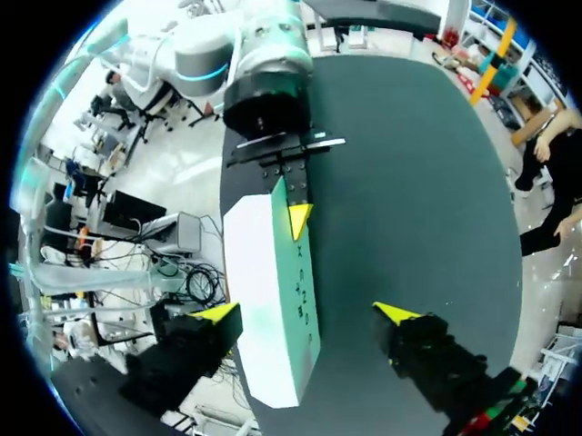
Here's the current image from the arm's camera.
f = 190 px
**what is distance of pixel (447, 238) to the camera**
I'd say 27.7 centimeters.

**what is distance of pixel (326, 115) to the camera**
I'd say 35.5 centimeters.

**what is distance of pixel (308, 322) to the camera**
I'd say 21.2 centimeters.

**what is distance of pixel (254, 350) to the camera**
I'd say 12.7 centimeters.

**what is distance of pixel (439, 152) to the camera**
I'd say 30.1 centimeters.

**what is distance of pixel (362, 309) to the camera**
I'd say 28.7 centimeters.

